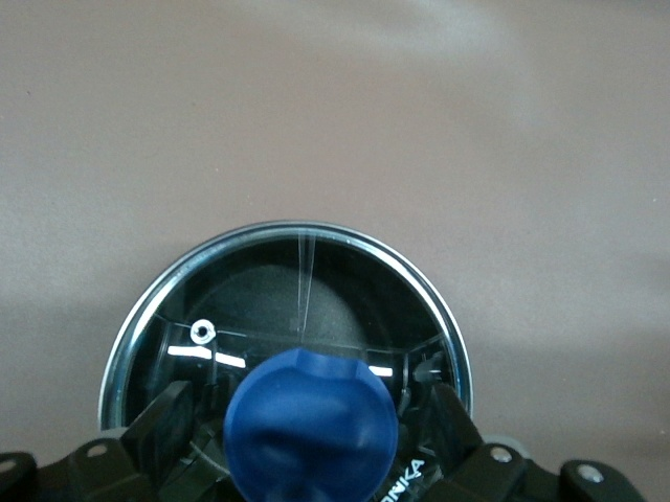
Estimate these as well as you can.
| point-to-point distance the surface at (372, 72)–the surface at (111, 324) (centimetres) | 26 |
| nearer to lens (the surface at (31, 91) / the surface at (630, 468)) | surface at (31, 91) |
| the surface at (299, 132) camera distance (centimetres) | 29 |
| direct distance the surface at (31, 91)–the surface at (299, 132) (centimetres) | 18 |
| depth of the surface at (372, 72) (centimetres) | 31 |
